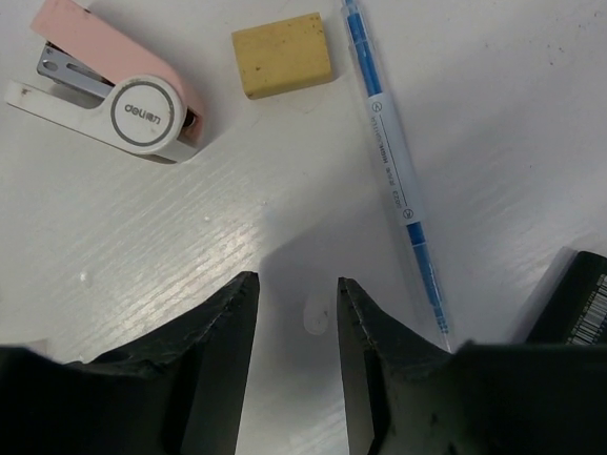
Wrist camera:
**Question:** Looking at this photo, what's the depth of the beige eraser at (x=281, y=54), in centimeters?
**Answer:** It's roughly 14.6 centimeters from the lens.

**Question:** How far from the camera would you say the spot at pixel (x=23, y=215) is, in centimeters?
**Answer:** 16.6 centimeters or so.

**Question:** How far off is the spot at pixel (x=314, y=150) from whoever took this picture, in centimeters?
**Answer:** Its depth is about 15.9 centimeters.

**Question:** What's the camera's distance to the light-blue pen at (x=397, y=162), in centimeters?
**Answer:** The camera is 15.3 centimeters from the light-blue pen at (x=397, y=162).

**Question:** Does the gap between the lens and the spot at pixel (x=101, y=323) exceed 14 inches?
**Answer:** No.

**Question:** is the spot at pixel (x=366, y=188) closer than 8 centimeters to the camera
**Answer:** No.

